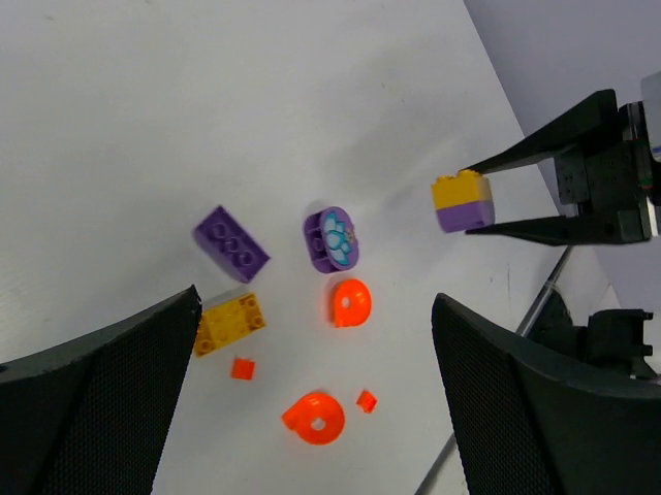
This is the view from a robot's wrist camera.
object width the yellow brick at x=467, y=188: 24 mm.
est. length of the purple brick at x=219, y=234: 62 mm.
width across the purple brick at x=219, y=234: 34 mm.
point-to-point distance the purple brick at x=219, y=234–the yellow brick at x=467, y=188: 202 mm.
the yellow brick at x=467, y=188 real-world length: 47 mm.
